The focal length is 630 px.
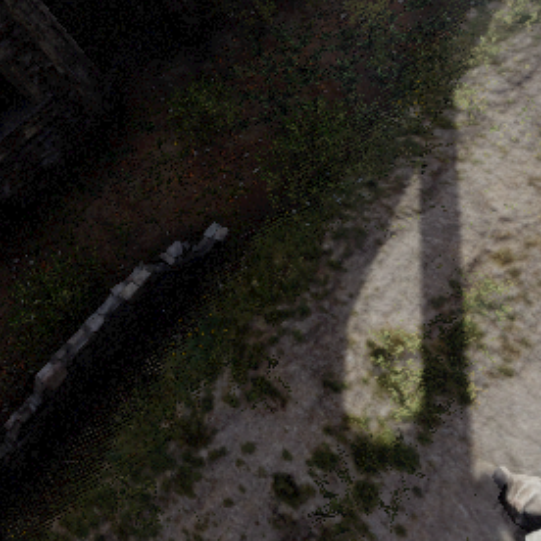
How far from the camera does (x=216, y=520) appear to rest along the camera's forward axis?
670 centimetres

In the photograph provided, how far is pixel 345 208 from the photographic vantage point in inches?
323

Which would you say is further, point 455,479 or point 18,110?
point 18,110

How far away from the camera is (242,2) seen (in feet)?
35.2

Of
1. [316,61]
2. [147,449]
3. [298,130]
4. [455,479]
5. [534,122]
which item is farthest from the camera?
[316,61]

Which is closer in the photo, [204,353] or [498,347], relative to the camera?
[498,347]

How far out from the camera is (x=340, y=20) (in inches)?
395

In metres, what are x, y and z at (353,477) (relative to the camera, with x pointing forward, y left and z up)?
(6.54, -0.76, -2.00)

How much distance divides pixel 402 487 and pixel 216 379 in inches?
87.2

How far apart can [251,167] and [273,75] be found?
5.89ft

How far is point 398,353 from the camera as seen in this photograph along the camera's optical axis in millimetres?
7186

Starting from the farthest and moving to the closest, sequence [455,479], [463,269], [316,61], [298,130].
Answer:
[316,61]
[298,130]
[463,269]
[455,479]

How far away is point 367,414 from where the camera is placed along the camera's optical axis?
6.97 meters

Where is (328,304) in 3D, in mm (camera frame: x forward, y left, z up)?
(7567, -616, -368)

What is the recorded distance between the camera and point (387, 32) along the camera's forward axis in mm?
9702

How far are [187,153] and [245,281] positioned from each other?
245cm

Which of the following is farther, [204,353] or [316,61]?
[316,61]

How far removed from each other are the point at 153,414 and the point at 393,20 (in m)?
6.81

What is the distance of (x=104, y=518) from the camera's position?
271 inches

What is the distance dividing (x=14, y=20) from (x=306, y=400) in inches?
238

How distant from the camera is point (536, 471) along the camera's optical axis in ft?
21.1

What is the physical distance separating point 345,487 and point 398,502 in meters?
0.52

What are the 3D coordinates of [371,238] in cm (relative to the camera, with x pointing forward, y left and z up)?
(788, -116, 43)
